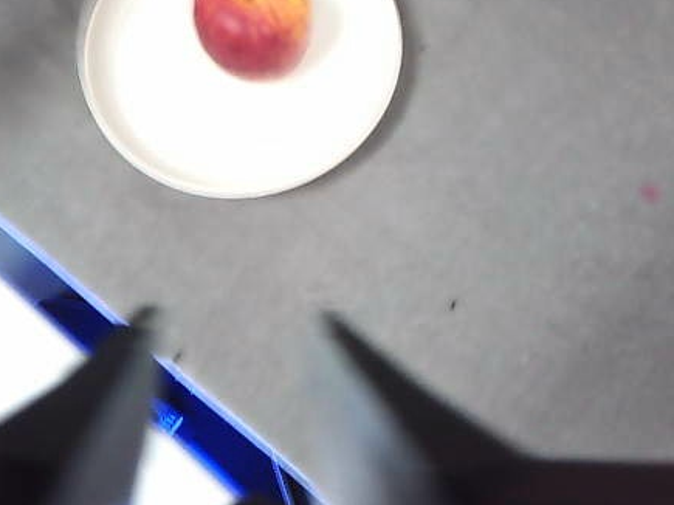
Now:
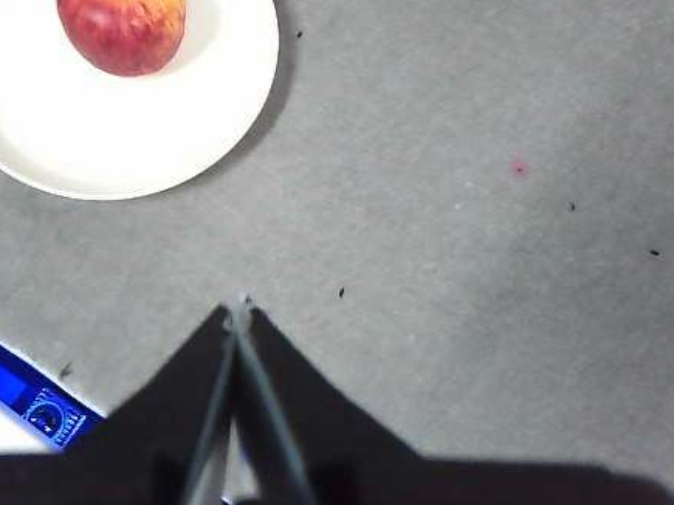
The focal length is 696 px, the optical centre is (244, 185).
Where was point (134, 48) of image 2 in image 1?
[261, 54]
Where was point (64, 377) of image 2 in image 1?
[177, 360]
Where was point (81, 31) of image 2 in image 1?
[213, 37]
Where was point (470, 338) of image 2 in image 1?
[588, 363]
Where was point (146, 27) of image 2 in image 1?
[274, 35]
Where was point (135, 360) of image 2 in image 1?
[244, 352]
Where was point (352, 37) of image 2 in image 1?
[476, 52]
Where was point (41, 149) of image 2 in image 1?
[168, 146]
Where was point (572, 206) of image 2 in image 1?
out of view
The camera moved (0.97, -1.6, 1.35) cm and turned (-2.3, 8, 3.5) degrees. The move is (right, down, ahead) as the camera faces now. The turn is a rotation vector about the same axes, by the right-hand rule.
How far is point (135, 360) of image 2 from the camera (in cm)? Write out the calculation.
Match in image 1: (244, 352)
Lens distortion: small
With the camera's turn undone = (244, 352) rotated by (2.3, -8, -3.5) degrees = (156, 327)
Shift in y = 327 − 360 = -33 px
Pixels from centre = 327 − 185 = 142 px
Depth = (focal length × move down − pixels from centre × move ahead) ÷ shift = (696 × (-1.6) − 142 × 1.35) ÷ (-33) = (-1113.6 − 191.7) ÷ (-33) = -1305.3 ÷ (-33) = 39.6 cm
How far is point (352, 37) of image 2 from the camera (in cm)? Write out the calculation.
Match in image 1: (476, 52)
Lens distortion: small
With the camera's turn undone = (476, 52) rotated by (2.3, -8, -3.5) degrees = (365, 17)
Shift in y = 17 − 37 = -20 px
Pixels from centre = 17 − 185 = -168 px
Depth = (focal length × move down − pixels from centre × move ahead) ÷ shift = (696 × (-1.6) − (-168) × 1.35) ÷ (-20) = (-1113.6 − (-226.8)) ÷ (-20) = -886.8 ÷ (-20) = 44.3 cm
